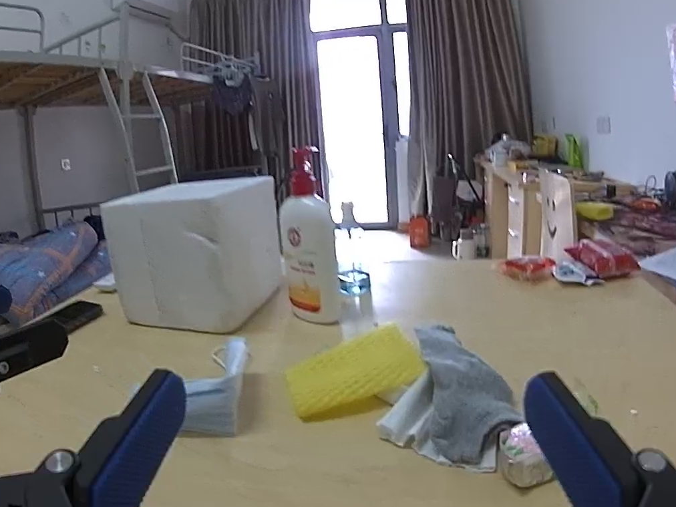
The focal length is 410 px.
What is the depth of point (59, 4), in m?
2.006
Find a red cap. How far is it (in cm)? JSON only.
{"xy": [303, 182], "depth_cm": 44.3}
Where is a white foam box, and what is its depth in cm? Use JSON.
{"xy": [195, 251], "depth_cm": 42.7}
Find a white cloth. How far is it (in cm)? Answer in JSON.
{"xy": [407, 420], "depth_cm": 27.6}
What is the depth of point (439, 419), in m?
0.255
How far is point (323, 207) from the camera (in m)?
0.441
